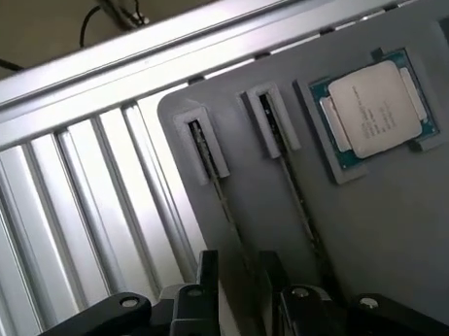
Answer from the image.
Depth of the square silver processor chip from the viewer? In mm, please.
191mm
would the square silver processor chip be more than 20mm across
(yes/no)
yes
